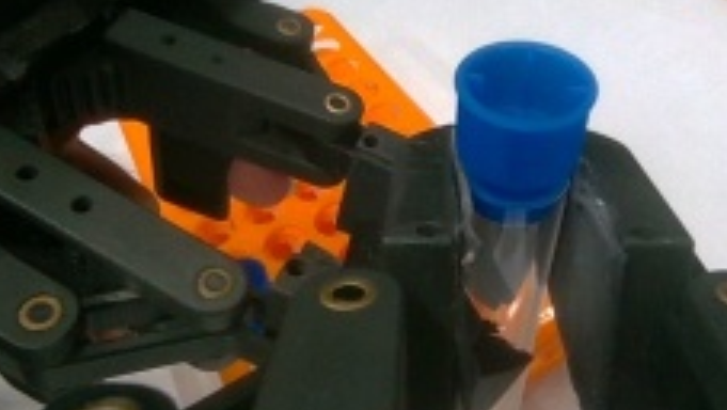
Point (699, 107) is at a depth of 362 millimetres.
Measured in 3D, the distance from point (33, 27) to point (699, 107) is 338 millimetres.
From the lens, point (33, 27) is about 130 millimetres away.
Point (40, 4) appears at a camera distance of 134 millimetres.
The segment joining point (190, 219) and point (152, 84) has a length of 162 millimetres.
Point (190, 219) has a depth from the camera of 292 millimetres.
